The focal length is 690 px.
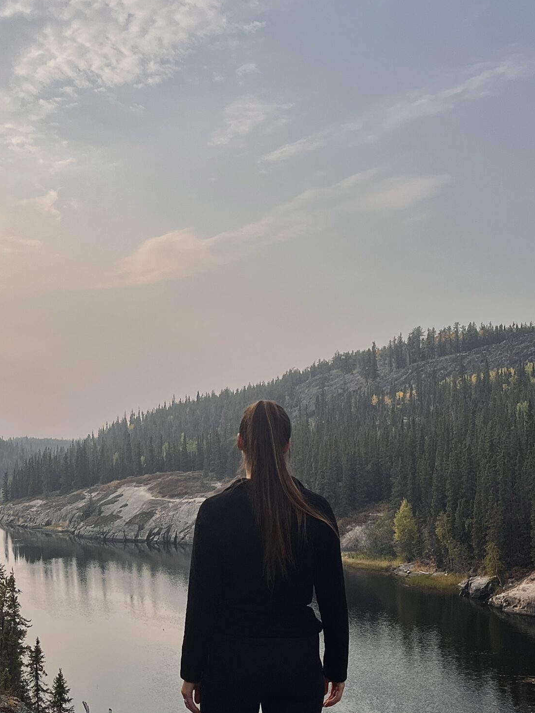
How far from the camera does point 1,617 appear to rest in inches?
1697

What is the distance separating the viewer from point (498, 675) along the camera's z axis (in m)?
43.5

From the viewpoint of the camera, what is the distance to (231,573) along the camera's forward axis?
14.4ft

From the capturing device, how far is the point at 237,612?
4.36 meters

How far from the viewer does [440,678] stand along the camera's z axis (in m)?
43.2

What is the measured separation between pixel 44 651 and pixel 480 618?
37.4m

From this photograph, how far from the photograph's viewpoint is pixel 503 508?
256 ft

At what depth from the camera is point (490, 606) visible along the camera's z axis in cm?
6684

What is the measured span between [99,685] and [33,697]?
14.2 ft

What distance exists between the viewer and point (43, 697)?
3996 cm

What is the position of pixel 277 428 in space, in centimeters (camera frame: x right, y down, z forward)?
(6, 51, 473)

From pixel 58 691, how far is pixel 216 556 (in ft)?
103

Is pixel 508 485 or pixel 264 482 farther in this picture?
pixel 508 485

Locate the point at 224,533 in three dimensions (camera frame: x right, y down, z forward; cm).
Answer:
(-29, 118, 445)

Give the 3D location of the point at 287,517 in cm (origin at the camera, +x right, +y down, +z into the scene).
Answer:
(12, 107, 447)

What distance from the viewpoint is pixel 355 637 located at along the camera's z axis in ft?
174

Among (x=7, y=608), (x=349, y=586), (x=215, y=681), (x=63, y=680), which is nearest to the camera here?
(x=215, y=681)

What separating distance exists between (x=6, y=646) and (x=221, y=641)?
43.0 m

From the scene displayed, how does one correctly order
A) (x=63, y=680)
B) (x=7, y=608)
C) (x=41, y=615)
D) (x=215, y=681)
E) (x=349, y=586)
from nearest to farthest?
(x=215, y=681), (x=63, y=680), (x=7, y=608), (x=41, y=615), (x=349, y=586)

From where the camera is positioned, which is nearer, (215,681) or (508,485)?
(215,681)

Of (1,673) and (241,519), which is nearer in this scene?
(241,519)

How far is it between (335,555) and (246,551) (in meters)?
0.67

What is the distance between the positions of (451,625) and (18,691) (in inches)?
1396
